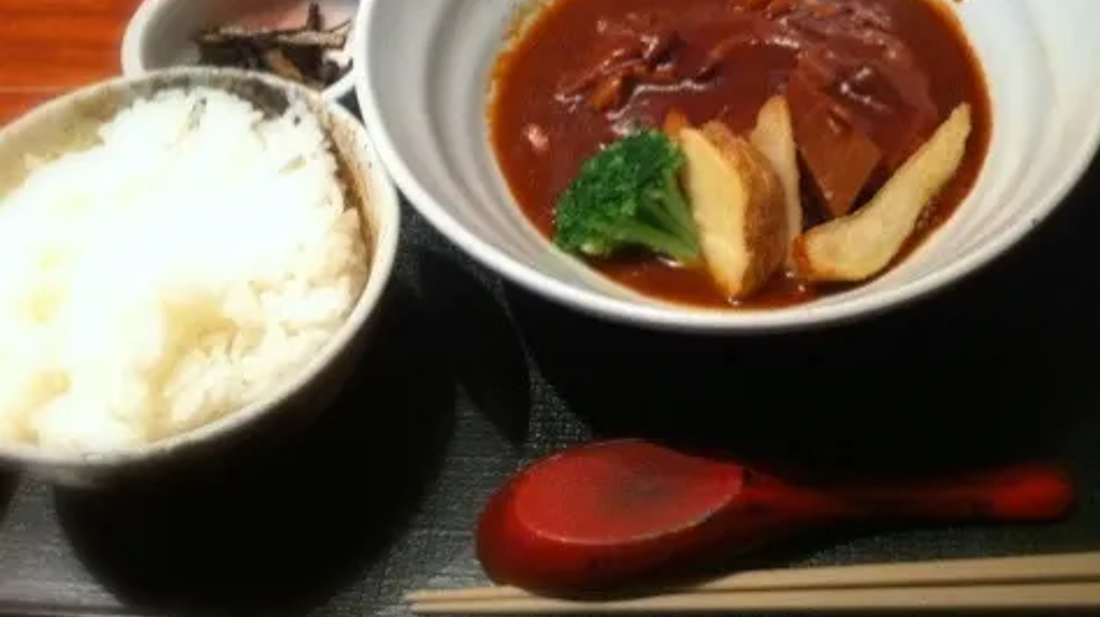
gripper opening for the potato wedge at (734, 207) (mm): 25
estimated 3D distance, the wooden chopstick at (964, 594) to the red plastic spoon at (702, 511) (mm): 68
real length of the red plastic spoon (mm): 146
